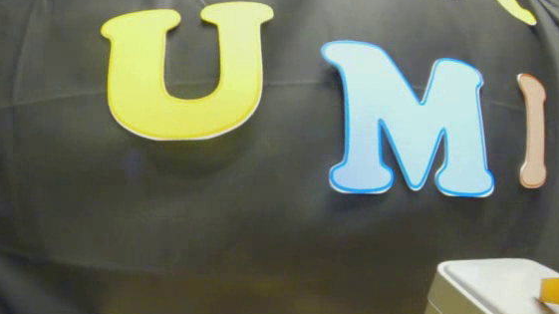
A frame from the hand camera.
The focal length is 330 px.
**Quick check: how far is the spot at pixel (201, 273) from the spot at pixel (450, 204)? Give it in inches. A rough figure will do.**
I get 22 in.

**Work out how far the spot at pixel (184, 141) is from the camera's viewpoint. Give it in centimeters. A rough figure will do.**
Approximately 59 cm.

